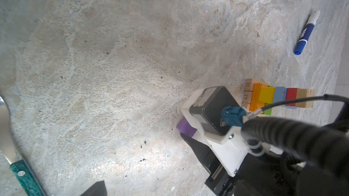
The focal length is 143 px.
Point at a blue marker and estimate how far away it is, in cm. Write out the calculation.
Location: (305, 34)
Endpoints: (296, 55), (316, 11)
Apparent span = sqrt((316 - 296)^2 + (55 - 11)^2) = 48 px
Physical span: about 12.9 cm
Distance from the camera = focal length * physical span / apparent span = 143 * 12.9 / 48 = 38.4 cm
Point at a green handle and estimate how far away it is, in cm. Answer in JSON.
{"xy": [30, 188], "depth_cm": 15.9}
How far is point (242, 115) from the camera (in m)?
0.120
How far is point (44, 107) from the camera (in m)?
0.165
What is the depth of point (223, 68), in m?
0.282
